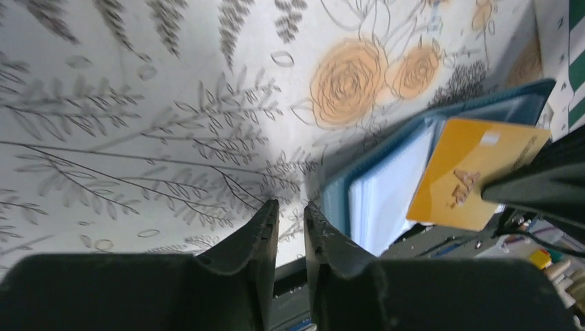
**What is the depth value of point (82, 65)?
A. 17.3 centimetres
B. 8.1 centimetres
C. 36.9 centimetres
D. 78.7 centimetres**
B. 8.1 centimetres

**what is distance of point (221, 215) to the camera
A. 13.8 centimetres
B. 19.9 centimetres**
A. 13.8 centimetres

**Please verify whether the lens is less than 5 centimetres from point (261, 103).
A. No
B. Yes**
A. No

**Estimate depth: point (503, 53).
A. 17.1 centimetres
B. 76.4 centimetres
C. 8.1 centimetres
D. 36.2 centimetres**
A. 17.1 centimetres

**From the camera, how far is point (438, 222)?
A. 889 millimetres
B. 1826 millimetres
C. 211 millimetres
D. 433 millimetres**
C. 211 millimetres

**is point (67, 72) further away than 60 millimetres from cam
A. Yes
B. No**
A. Yes

